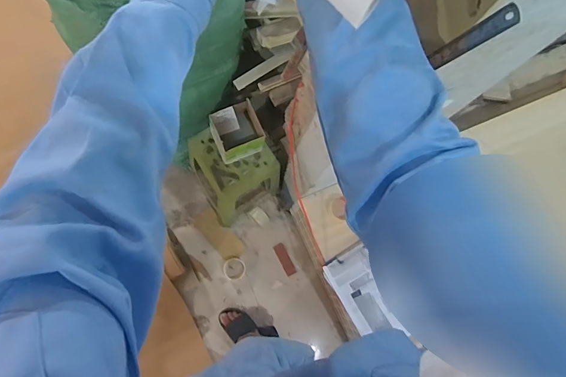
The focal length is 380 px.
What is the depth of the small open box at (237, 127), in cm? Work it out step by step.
Edge pixels: (226, 107), (247, 156)
Actual size ≈ 17.9 cm
Size in the image = sqrt((247 - 226)^2 + (156 - 107)^2) = 53 px
Distance from the camera = focal length * actual size / size in the image = 380 * 17.9 / 53 = 128.3 cm
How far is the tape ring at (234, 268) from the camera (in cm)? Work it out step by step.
Edge pixels: (222, 268), (246, 268)
Actual size ≈ 9.8 cm
Size in the image = 246 - 222 = 24 px
Distance from the camera = focal length * actual size / size in the image = 380 * 9.8 / 24 = 155.2 cm
